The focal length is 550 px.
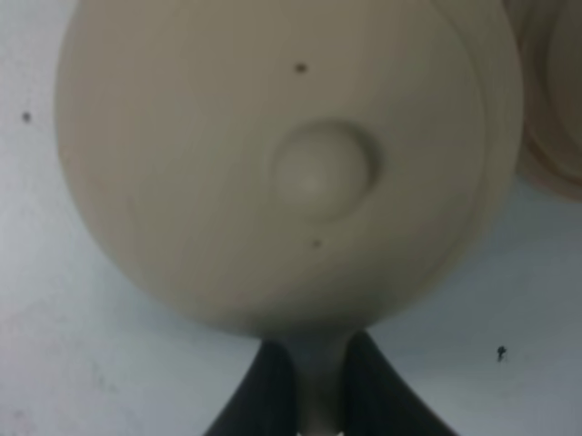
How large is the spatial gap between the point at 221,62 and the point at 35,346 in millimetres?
106

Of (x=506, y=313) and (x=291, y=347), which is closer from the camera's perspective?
(x=291, y=347)

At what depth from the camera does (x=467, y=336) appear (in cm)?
17.6

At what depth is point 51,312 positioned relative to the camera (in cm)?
16.2

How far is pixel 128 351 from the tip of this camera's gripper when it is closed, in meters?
0.07

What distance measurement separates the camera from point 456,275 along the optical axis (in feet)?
0.56

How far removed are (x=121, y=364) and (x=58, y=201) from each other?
5.2 cm

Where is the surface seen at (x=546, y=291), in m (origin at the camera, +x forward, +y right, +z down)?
(0.176, 0.080, 0.023)

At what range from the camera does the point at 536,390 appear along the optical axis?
18.2 cm

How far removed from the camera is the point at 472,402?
180 millimetres

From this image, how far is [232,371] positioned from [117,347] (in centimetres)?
3.5

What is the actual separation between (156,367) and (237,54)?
101 mm

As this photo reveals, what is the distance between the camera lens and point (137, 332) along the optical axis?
16.4 centimetres

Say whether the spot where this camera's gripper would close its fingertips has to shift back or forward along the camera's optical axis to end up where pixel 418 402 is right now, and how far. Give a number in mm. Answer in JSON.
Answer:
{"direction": "back", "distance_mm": 32}

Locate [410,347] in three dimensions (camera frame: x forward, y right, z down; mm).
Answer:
(174, 37, 40)

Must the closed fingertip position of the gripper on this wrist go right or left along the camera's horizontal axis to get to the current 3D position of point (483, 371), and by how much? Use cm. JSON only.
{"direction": "right", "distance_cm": 5.8}

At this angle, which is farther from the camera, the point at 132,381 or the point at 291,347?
the point at 132,381

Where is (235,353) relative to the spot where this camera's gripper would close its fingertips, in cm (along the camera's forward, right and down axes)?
(4.7, -2.0, 1.1)

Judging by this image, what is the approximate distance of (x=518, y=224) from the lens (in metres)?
0.17

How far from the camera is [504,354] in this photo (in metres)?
0.18

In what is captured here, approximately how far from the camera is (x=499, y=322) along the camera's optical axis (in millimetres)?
176

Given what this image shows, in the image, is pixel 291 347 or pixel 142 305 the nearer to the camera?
pixel 291 347

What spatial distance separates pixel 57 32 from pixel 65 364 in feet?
0.31

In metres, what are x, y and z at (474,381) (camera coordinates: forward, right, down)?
(0.179, 0.058, 0.052)

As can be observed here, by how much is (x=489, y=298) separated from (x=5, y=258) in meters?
0.14
